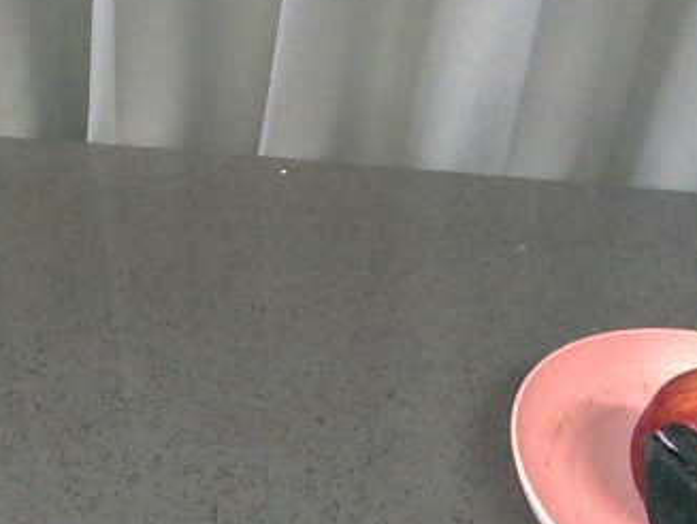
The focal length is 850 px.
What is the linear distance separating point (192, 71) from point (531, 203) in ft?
0.980

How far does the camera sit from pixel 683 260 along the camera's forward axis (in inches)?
25.40

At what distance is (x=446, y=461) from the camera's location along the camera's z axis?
0.447m

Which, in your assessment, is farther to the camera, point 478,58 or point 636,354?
point 478,58

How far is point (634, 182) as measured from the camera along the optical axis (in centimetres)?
76.9

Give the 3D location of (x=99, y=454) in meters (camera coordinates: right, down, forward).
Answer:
(-0.127, 0.099, 0.421)

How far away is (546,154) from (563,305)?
201mm

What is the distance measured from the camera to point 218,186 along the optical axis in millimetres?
691

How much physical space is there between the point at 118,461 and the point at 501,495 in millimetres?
191

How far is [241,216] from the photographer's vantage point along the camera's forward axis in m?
0.650

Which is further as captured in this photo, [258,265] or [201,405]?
[258,265]

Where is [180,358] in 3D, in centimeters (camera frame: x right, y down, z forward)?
(-9.9, 5.7, 49.4)

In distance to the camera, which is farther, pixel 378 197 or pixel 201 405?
pixel 378 197

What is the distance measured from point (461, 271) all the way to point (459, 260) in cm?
1.3

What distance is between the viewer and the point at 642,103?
28.92 inches

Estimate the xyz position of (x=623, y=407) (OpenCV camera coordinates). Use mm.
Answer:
(148, 80, 492)

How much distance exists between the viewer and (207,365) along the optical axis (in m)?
0.493

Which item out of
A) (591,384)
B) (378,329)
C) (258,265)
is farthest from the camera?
(258,265)

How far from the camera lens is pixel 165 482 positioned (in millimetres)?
411

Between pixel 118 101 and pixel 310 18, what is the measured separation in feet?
0.585

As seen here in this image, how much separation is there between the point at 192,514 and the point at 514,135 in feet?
1.482

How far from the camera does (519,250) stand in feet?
2.103

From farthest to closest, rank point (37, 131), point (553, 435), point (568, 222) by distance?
point (37, 131)
point (568, 222)
point (553, 435)
